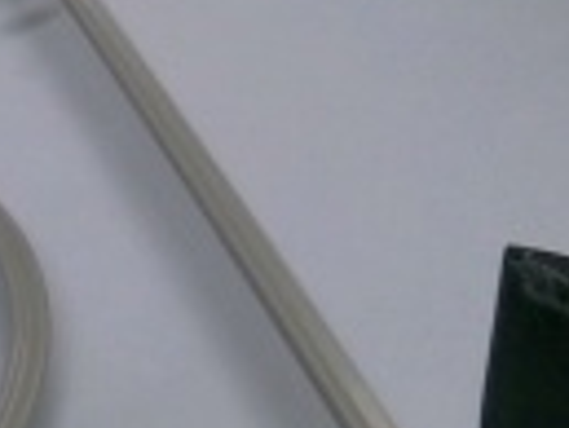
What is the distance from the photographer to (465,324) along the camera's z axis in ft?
0.869

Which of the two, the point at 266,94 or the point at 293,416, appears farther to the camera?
the point at 266,94

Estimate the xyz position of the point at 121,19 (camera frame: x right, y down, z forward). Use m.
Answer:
(-0.057, -0.068, 0.332)

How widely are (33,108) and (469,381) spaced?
14.9 cm

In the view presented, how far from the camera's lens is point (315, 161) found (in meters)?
0.298

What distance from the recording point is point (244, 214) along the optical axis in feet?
0.854

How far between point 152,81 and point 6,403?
0.117 meters

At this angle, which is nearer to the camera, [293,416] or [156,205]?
[293,416]

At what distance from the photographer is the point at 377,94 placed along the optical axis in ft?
1.067

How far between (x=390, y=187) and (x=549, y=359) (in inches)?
7.90

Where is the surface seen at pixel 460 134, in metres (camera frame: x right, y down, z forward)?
(0.052, -0.024, 0.318)

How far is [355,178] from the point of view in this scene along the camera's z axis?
0.296 meters

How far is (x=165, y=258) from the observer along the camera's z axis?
0.855ft

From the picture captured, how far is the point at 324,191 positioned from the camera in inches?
11.39

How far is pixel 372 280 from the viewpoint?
0.269m

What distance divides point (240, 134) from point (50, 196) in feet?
0.211
